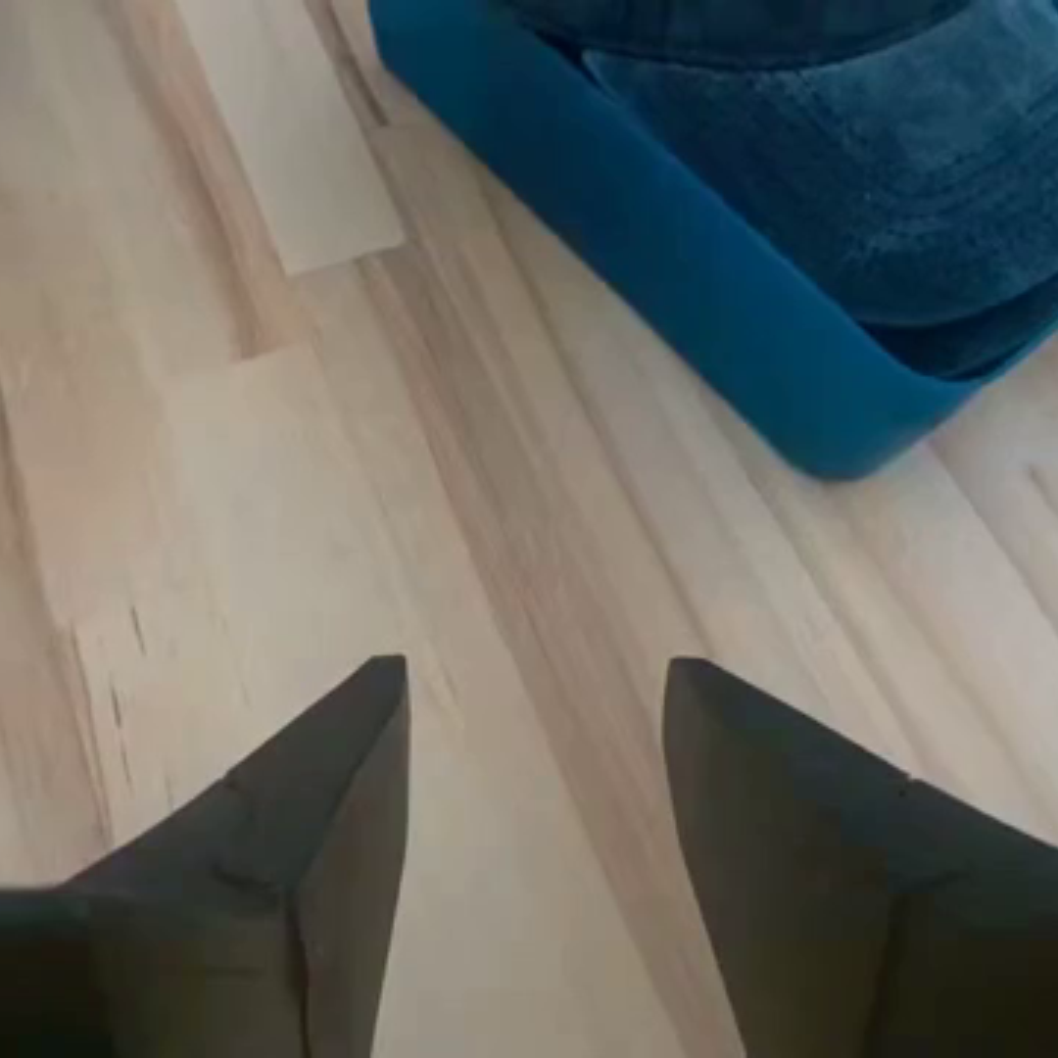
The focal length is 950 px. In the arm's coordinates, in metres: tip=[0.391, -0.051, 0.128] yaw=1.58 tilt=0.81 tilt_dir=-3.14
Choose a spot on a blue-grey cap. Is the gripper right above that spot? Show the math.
Blue-grey cap: pixel (906, 148)
Where the gripper would land: (498, 855)
Offset right in the image ≈ 0.112 m
Offset up in the image ≈ 0.179 m
Image right, in the arm's axes = (cos(yaw), sin(yaw)) = (cos(1.58), sin(1.58)) = (-0.009, 1.000)
Image up, in the arm's axes = (-sin(yaw), cos(yaw)) = (-1.000, -0.009)
Move = offset right · image right + offset up · image up = 0.112 · (-0.009, 1.000) + 0.179 · (-1.000, -0.009) = (-0.180, 0.110) m
Target = tip + move = (0.391, -0.051) + (-0.180, 0.110) = (0.211, 0.059) m
Distance to move = √((-0.180)² + 0.110²) = 0.211 m
Lined up (within 0.02 m)? 0.211 ≥ 0.02, so no
